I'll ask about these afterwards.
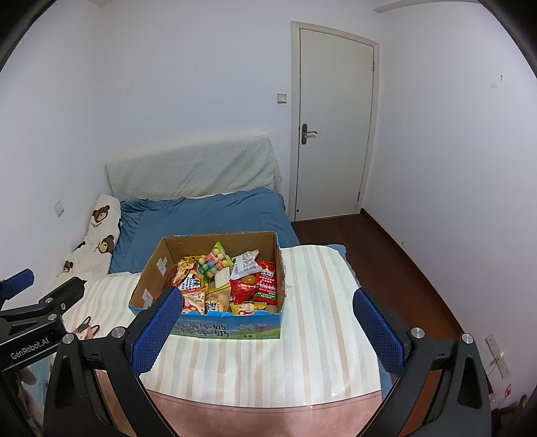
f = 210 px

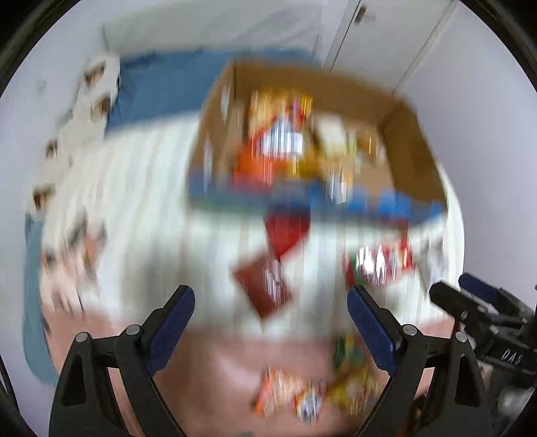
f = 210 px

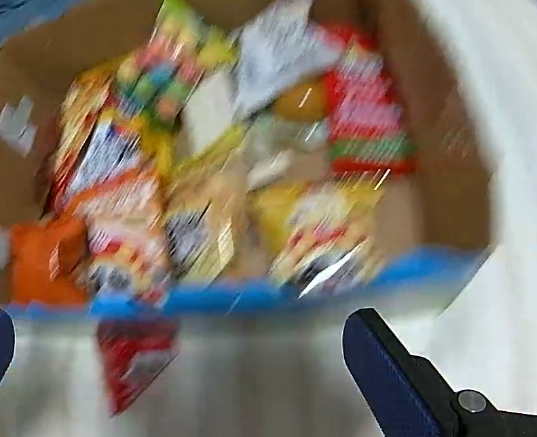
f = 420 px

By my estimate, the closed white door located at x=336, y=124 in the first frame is 5.6 feet from the camera.
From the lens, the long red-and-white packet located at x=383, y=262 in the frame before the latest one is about 0.9 feet away.
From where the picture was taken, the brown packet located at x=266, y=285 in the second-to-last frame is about 0.8 feet away.
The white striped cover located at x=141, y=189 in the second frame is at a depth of 0.9 feet.
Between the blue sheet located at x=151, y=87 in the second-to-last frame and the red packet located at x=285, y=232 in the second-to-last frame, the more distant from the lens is the blue sheet.
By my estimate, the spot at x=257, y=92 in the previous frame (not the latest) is 1.0 feet from the camera.
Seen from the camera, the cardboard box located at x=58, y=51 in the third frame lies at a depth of 1.1 feet.
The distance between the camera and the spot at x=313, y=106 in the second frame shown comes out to 1.1 feet.
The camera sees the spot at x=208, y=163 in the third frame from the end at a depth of 5.4 feet.
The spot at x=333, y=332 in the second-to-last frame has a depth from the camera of 0.8 feet.
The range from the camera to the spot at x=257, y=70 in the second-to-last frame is 0.9 feet.
